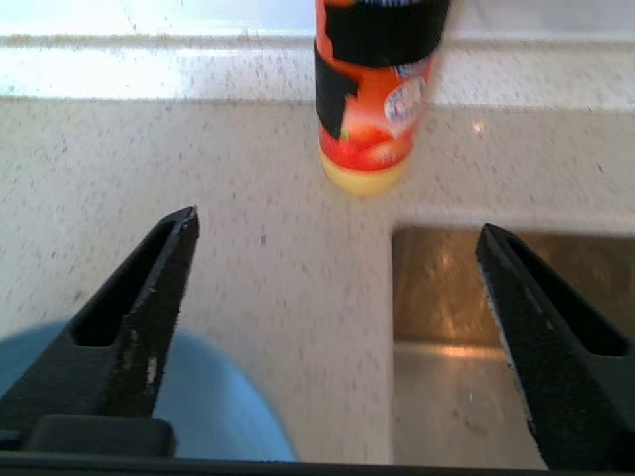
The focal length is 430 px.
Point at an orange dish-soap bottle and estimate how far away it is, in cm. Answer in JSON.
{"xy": [379, 35], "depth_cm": 18.2}
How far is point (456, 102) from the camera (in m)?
0.304
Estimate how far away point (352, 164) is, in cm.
24.9
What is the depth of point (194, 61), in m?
0.305
